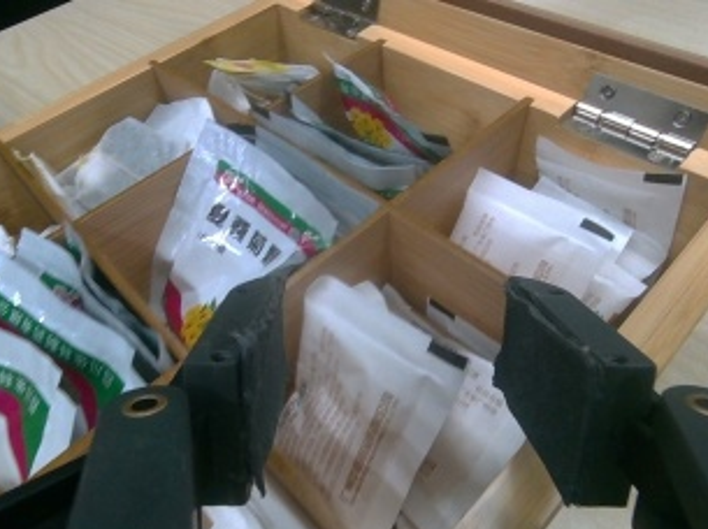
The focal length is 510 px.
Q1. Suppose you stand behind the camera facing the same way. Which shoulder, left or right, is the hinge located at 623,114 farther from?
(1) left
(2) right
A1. (1)

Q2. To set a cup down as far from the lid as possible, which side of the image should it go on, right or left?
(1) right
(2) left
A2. (2)

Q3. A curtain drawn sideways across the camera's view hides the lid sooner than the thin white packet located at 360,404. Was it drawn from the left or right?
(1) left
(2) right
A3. (2)

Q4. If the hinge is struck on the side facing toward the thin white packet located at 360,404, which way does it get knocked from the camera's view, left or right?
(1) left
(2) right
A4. (2)

